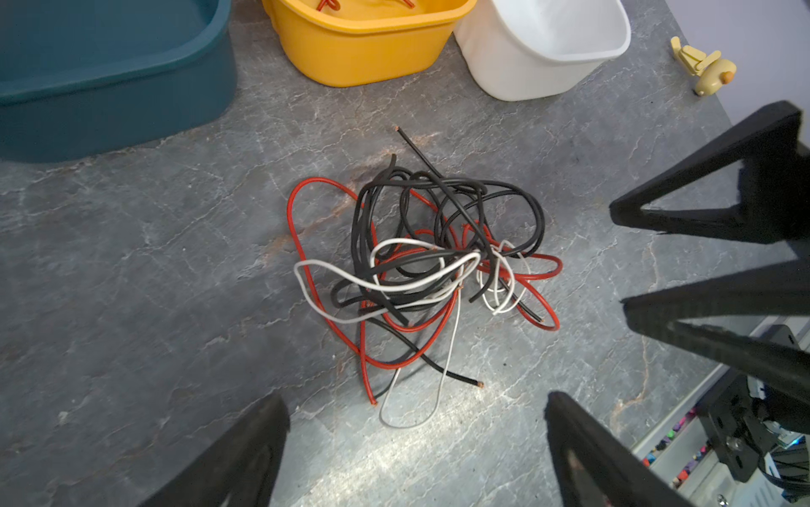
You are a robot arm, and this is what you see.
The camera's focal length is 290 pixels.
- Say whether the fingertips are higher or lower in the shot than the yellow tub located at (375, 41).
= lower
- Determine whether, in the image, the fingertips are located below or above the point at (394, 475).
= above
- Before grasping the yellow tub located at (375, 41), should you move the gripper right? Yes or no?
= no
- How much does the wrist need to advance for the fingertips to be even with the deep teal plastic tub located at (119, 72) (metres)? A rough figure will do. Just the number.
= 0.09
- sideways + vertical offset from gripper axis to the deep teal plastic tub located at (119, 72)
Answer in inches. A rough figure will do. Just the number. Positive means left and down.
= 5, -4
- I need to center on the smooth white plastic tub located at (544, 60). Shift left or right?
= right
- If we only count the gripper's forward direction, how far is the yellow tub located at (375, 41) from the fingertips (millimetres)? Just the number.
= 172
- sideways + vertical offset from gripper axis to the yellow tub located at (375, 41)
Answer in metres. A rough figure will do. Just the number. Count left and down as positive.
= 0.02, -0.12
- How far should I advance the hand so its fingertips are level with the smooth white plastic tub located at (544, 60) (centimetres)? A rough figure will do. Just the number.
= 21
